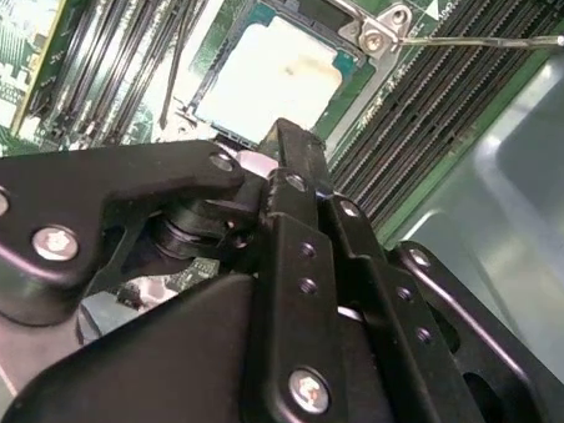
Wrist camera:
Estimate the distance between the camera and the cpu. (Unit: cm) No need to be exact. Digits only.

19

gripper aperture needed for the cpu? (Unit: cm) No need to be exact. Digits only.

4

